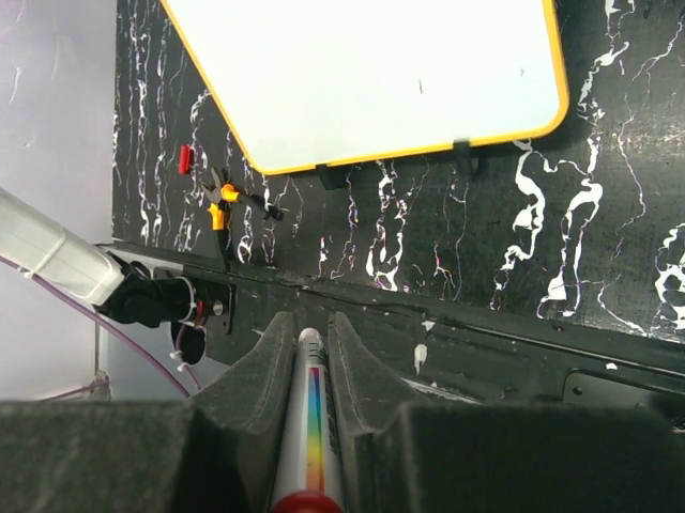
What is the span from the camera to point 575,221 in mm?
364

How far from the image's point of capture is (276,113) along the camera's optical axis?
0.480 meters

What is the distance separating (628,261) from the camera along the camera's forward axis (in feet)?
1.127

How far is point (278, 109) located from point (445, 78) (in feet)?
0.603

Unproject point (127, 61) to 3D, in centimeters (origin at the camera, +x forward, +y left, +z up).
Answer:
(77.2, 36.7, 33.4)

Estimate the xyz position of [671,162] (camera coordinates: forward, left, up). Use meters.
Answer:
(0.327, -0.224, 0.064)

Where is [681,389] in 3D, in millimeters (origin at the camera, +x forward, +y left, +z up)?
(324, -230, -91)

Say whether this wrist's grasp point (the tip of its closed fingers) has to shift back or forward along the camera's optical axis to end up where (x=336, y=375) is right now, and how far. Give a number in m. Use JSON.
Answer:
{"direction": "back", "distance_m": 0.054}

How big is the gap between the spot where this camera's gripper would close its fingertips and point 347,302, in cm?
35.4

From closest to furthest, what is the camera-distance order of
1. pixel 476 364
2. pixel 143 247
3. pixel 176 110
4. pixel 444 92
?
pixel 444 92 < pixel 476 364 < pixel 176 110 < pixel 143 247

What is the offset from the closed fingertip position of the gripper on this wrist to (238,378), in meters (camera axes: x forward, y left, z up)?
(-0.059, 0.010, -0.003)

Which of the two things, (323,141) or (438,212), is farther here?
(323,141)

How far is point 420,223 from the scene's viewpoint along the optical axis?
0.445 metres

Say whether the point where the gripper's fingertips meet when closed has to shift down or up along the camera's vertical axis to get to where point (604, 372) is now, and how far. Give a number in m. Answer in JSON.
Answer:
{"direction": "down", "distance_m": 0.066}

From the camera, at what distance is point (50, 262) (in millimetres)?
474

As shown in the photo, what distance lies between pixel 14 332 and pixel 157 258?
0.303 metres

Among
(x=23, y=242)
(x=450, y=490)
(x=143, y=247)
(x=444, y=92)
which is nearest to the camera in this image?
(x=450, y=490)

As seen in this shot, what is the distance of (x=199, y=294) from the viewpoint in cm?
65.4

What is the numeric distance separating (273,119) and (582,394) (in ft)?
1.246

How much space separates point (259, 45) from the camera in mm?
436

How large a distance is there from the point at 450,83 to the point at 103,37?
737 millimetres

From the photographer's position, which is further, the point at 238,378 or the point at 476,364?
the point at 476,364

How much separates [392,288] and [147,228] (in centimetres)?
47.6

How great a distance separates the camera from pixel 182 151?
667 mm

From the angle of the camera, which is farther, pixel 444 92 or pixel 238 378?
pixel 444 92

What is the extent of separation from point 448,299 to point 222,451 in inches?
15.69

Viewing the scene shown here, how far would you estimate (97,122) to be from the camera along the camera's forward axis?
0.834 meters
